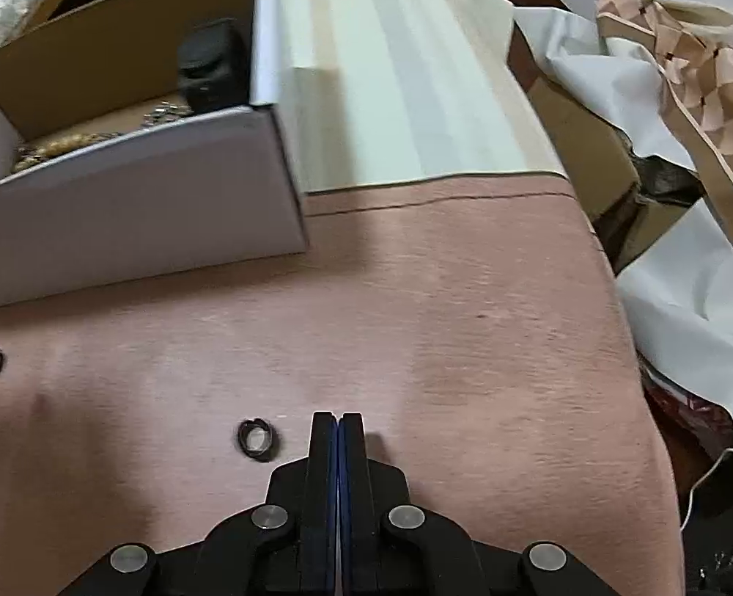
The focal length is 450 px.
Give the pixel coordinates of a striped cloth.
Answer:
[398,76]

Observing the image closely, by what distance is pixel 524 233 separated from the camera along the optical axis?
0.544ft

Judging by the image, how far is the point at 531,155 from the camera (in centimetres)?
18.2

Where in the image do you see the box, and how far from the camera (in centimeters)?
(104,230), 13.1 centimeters

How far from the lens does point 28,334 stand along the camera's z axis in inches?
6.08

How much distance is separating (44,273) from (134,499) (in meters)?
0.094

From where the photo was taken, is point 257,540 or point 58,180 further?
point 58,180

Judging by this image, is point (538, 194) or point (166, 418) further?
point (538, 194)

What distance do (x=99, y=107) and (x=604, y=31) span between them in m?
0.728

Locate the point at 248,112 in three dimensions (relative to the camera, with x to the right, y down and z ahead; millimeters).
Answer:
(-28, -46, 102)

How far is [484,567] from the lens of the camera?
63 millimetres

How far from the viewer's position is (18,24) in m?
0.413

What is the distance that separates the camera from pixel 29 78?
6.69 inches

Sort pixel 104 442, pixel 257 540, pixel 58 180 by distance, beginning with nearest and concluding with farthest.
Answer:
pixel 257 540 → pixel 58 180 → pixel 104 442

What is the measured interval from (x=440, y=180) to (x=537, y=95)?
0.609m

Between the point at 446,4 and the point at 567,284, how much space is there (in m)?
0.203

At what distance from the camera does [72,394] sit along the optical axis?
0.469 feet

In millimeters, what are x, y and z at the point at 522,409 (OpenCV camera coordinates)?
(51, 36, 138)

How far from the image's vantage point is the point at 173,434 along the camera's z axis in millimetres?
137
